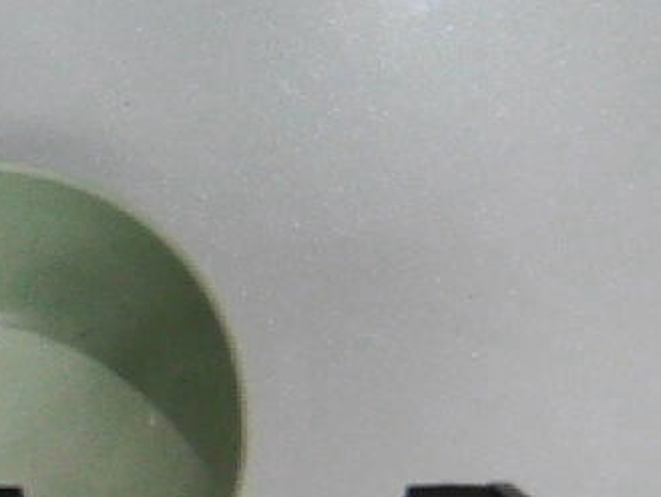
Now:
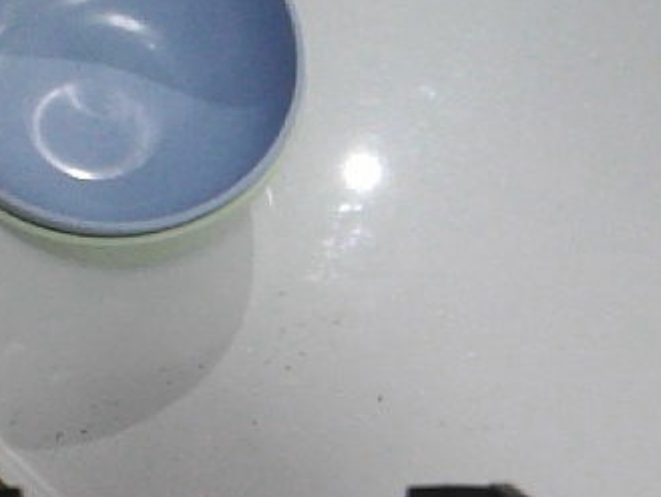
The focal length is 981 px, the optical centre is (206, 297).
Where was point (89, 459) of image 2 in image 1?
out of view
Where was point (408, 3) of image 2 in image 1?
[435, 177]
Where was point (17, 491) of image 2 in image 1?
on the gripper
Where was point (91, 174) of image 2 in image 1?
out of view
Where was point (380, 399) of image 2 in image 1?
out of view
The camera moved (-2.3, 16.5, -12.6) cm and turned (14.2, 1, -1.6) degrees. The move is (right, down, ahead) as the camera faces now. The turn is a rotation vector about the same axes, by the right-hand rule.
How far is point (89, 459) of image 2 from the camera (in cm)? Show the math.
Match in image 1: out of view, so can't triangulate
Depth ≈ 33.8 cm
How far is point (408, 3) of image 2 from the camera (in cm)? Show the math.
Match in image 1: (435, 177)
Lens distortion: small
Corrected for the turn = (435, 177) rotated by (-14.2, -1, 1.6) degrees = (417, 428)
Parallax in y = 428 − 3 = 425 px
Pixels from centre = 428 − 297 = 131 px
Depth = (focal length × move down − pixels from centre × move ahead) ÷ parallax = (981 × 16.5 − 131 × (-12.6)) ÷ 425 = (16186.5 − (-1650.6)) ÷ 425 = 17837.1 ÷ 425 = 42.0 cm
